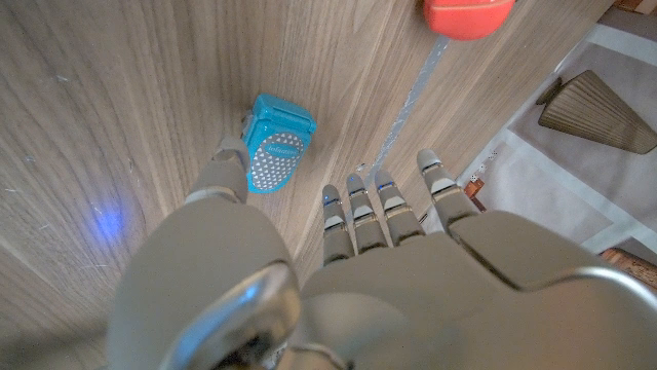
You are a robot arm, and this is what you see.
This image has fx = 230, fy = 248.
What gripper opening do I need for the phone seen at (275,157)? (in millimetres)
That'd be about 49 millimetres.

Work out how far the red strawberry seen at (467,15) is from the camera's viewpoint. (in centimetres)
Estimated at 15.8 centimetres.

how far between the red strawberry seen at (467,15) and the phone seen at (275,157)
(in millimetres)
Just about 167 millimetres.

